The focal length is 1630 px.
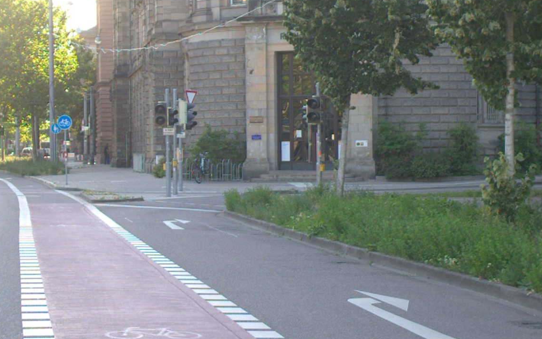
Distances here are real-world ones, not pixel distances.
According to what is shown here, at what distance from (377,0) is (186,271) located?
18.4m

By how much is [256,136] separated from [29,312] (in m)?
56.3

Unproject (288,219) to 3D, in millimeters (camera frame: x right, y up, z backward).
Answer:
(368, -1025, -33583)

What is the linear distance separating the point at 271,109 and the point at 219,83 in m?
4.05

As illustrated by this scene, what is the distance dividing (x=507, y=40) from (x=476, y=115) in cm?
4587

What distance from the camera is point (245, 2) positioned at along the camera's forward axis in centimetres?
7215

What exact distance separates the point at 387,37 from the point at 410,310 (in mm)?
21887

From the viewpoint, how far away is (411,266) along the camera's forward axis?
22.2 m

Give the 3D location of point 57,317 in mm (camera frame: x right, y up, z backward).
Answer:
(-1906, -1316, -14584)

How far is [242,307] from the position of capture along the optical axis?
15818mm

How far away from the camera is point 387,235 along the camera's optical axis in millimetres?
24481

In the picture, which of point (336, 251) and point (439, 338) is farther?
point (336, 251)

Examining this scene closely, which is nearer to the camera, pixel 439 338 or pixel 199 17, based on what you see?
pixel 439 338

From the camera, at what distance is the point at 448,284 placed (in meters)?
19.8

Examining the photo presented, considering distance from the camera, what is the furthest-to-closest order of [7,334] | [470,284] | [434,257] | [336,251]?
[336,251], [434,257], [470,284], [7,334]

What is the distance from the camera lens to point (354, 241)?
1032 inches

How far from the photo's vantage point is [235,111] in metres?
71.9

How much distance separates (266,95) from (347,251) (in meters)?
44.0

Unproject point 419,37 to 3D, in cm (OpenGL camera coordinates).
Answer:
(337, 299, -3727)

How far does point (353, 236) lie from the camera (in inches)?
1052

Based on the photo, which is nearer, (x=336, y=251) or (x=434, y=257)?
(x=434, y=257)

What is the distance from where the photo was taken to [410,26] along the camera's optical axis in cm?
3696

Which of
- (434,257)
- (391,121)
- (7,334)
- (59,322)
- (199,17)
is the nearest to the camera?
(7,334)
